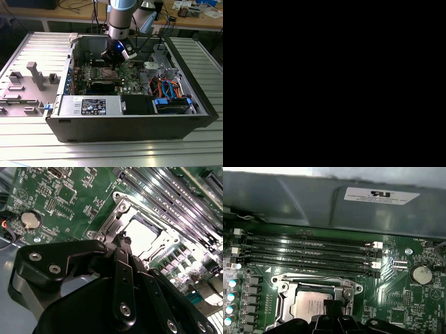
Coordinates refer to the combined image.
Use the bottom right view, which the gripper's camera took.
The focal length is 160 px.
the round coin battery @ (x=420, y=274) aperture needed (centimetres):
2.2
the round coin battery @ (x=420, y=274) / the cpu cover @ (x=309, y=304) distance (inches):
4.9
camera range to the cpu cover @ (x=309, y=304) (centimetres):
17.0
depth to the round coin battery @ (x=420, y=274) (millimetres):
170
